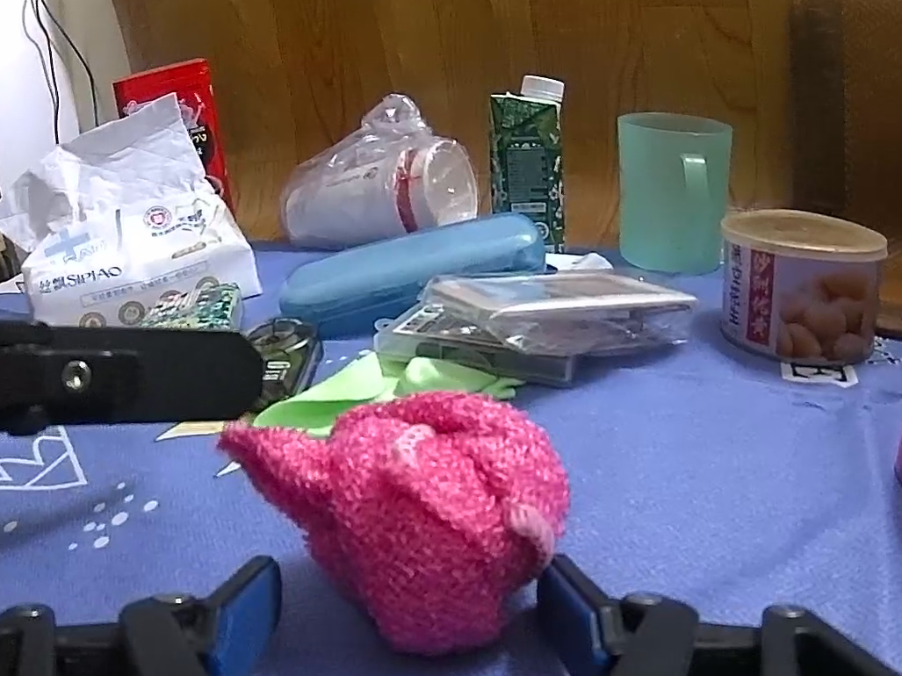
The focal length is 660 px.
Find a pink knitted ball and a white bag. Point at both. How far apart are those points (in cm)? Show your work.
Pink knitted ball: pixel (413, 516), depth: about 12.4 cm
White bag: pixel (132, 245), depth: about 40.0 cm
Offset across the image: about 22.5 cm
Depth offset = 40.0 - 12.4 = 27.6 cm
Straight-line distance = sqrt(offset across the image^2 + depth offset^2) = sqrt(22.5^2 + 27.6^2) = 35.6 cm
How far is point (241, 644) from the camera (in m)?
0.106
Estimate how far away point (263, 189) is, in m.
0.674
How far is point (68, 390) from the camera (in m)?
0.103
